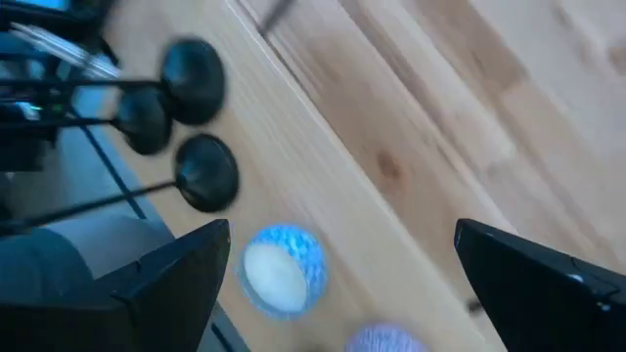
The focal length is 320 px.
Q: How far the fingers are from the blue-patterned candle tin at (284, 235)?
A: approx. 12.1 cm
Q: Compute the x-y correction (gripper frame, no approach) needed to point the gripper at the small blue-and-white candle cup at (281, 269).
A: left 3.6 cm; down 7.9 cm
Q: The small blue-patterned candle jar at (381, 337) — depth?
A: approx. 20.3 cm
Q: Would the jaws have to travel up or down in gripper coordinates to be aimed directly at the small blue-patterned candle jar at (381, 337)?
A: down
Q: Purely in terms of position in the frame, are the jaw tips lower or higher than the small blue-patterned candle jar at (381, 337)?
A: higher
